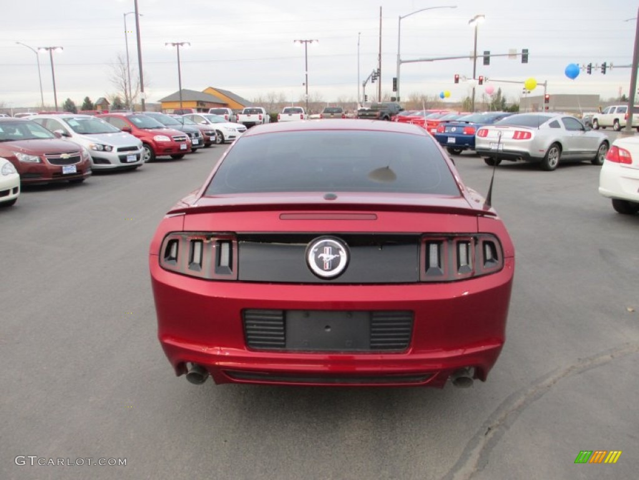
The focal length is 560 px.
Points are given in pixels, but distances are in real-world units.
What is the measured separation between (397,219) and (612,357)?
2276mm

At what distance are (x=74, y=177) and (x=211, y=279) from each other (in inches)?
445

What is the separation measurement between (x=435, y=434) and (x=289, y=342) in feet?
3.23

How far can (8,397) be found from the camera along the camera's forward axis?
335 cm

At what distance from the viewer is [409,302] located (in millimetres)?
2611

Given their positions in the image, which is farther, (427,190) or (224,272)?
(427,190)

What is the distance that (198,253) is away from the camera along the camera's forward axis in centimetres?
280

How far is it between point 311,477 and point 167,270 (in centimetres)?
123

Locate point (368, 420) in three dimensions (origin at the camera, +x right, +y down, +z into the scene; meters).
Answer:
(0.27, 1.01, 3.15)

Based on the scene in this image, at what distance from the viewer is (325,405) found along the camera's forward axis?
131 inches

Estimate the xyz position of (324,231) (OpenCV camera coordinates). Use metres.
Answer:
(0.02, -0.04, 2.63)

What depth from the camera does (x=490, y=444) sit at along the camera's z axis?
2889 millimetres

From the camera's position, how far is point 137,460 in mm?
2754

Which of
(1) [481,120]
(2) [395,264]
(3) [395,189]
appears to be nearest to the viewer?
(2) [395,264]

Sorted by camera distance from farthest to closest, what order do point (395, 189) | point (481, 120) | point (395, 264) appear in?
point (481, 120) > point (395, 189) > point (395, 264)

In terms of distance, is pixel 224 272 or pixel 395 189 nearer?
pixel 224 272

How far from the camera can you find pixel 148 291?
5.34 m

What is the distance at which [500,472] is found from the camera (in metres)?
2.66

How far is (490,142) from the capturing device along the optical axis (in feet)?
51.8

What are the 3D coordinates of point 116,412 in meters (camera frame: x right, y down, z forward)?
(-1.15, 0.98, 3.19)

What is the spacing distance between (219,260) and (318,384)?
0.78 meters

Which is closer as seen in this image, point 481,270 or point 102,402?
point 481,270

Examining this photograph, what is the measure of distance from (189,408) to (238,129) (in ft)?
90.9
